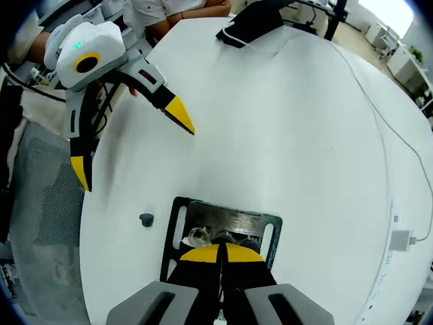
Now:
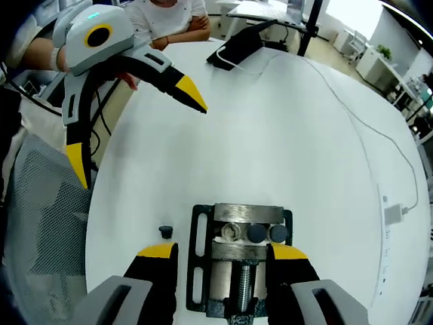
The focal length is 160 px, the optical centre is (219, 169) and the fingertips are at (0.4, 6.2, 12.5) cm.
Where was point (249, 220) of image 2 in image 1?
[221, 227]
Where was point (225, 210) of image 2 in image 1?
[199, 212]
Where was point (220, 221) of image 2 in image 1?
[191, 222]
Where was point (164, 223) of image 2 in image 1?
[146, 211]
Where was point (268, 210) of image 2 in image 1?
[247, 219]
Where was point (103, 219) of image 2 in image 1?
[98, 200]
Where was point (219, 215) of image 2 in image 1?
[191, 216]
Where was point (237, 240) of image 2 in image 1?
[204, 244]
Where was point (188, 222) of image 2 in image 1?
[168, 214]
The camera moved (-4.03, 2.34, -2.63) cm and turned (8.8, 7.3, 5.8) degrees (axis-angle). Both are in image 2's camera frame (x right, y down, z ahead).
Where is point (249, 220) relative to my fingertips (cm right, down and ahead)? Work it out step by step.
Same point in image 1: (221, 227)
Lens distortion: small
With the camera's turn undone = (221, 227) rotated by (-8.8, -7.3, -5.8) degrees = (208, 258)
Parallax in x = 208 - 249 = -41 px
Pixels from centre = 208 - 219 = -11 px
Depth = (focal length * move right - pixels from centre * move ahead) / parallax = (160 * (-4.03) - (-11) * (-2.63)) / (-41) = (-644.8 - 28.93) / (-41) = -673.73 / (-41) = 16.4 cm
Right of the camera ~ 3.2 cm
Down from the camera ~ 5.5 cm
From the fingertips = (right, down, depth) - fingertips = (3.2, 5.5, 16.4) - (0.4, 6.2, 12.5) = (2.8, -0.7, 3.9) cm
Between the fingers? no
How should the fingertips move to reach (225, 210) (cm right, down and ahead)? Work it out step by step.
Same point in image 1: (199, 212)
Lens distortion: small
With the camera's turn undone = (199, 212) rotated by (-8.8, -7.3, -5.8) degrees = (182, 244)
Parallax in x = 182 - 225 = -43 px
Pixels from centre = 182 - 219 = -37 px
Depth = (focal length * move right - pixels from centre * move ahead) / parallax = (160 * (-4.03) - (-37) * (-2.63)) / (-43) = (-644.8 - 97.31) / (-43) = -742.11 / (-43) = 17.3 cm
Right of the camera ~ 0.8 cm
Down from the camera ~ 4.5 cm
From the fingertips = (right, down, depth) - fingertips = (0.8, 4.5, 17.3) - (0.4, 6.2, 12.5) = (0.4, -1.7, 4.8) cm
Between the fingers? no
